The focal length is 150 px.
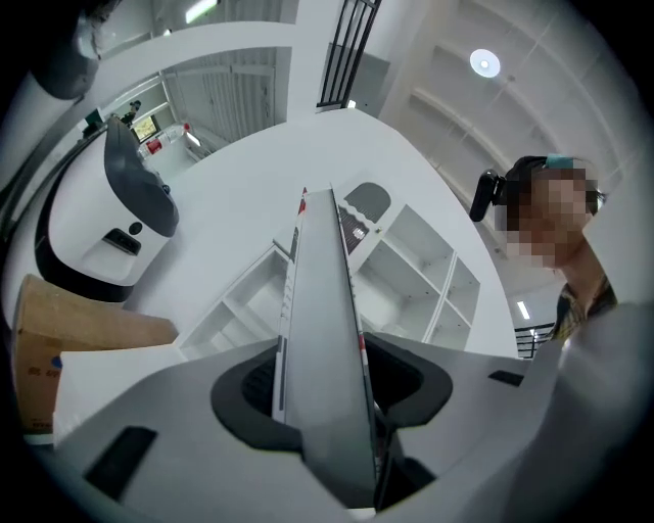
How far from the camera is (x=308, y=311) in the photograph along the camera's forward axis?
0.096 m

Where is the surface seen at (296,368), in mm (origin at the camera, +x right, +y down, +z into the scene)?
(-18, 59, 74)

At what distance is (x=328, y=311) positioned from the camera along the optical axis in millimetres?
96

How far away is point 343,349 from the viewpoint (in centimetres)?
8.0

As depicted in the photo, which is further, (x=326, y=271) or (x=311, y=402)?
(x=326, y=271)

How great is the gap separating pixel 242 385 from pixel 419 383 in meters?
0.075

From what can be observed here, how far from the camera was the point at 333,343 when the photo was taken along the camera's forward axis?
83 mm

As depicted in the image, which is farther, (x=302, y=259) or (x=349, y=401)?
(x=302, y=259)

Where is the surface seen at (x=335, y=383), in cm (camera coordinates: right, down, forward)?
(0.4, 6.5, 6.8)

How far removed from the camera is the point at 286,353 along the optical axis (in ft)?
0.257

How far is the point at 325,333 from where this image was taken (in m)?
0.087

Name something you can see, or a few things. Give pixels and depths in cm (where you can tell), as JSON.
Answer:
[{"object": "book", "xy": [322, 338], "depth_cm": 8.5}, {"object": "white shelf", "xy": [409, 255]}]

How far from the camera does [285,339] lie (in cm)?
8.2

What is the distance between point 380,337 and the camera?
8.9cm

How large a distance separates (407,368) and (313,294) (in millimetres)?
70

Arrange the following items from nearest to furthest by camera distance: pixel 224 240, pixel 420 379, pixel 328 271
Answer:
pixel 420 379 < pixel 328 271 < pixel 224 240

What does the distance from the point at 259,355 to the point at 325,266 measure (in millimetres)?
72
